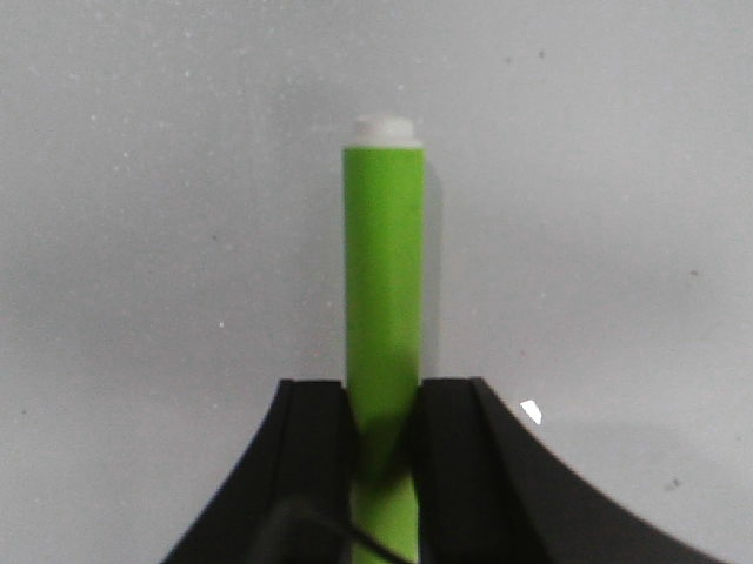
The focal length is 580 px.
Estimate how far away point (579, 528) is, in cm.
7.1
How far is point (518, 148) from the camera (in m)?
0.12
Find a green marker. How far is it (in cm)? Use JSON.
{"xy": [382, 165], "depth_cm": 9.6}
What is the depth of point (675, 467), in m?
0.13
